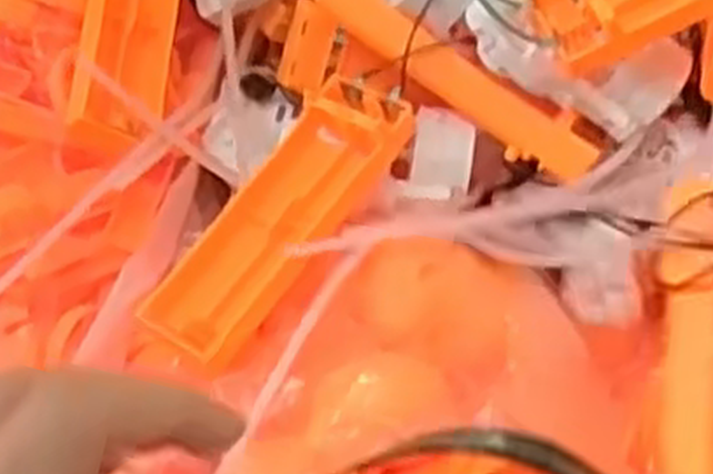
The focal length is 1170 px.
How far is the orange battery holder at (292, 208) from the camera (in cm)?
38.9
